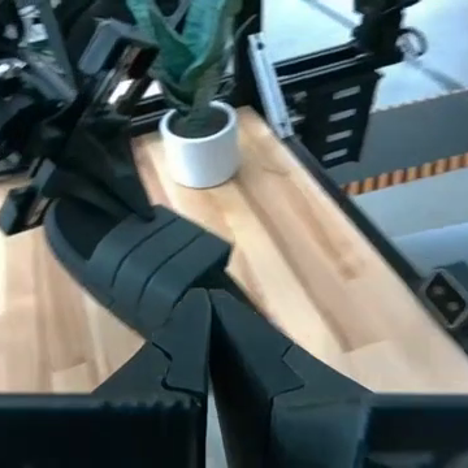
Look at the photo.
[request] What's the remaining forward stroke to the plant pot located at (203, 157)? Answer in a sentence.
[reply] Along where the gripper points, the separation between its tips and the plant pot is 426 mm.
